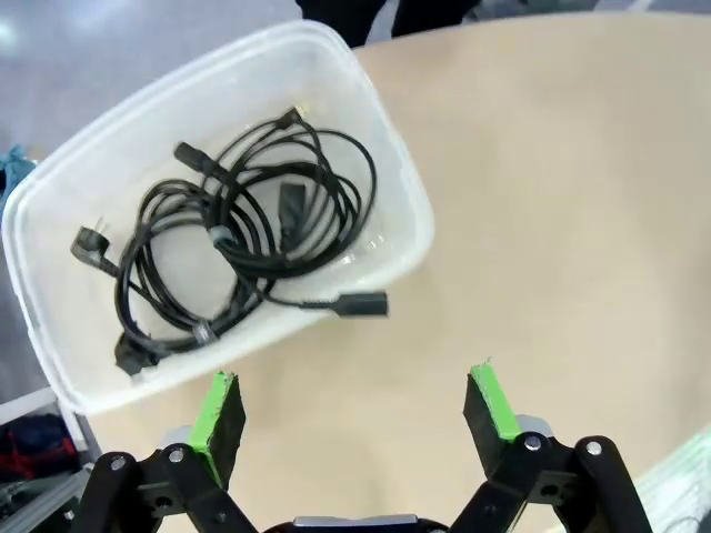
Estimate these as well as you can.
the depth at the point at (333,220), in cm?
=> 34.5 cm
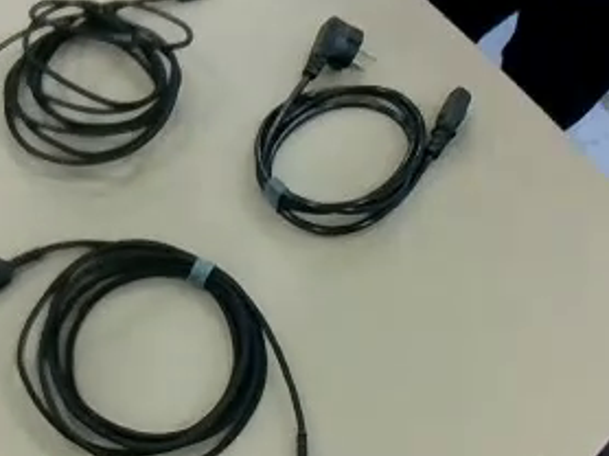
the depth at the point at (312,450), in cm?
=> 46.0 cm
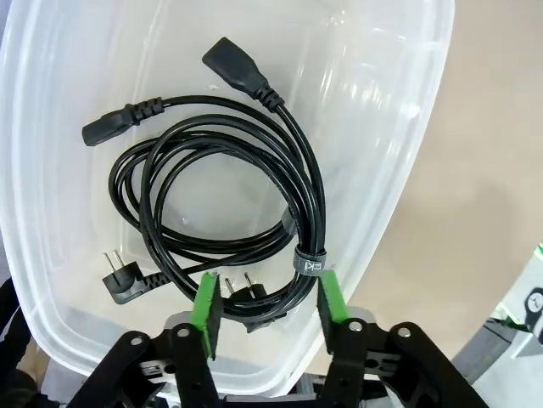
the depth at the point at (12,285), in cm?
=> 95.4 cm
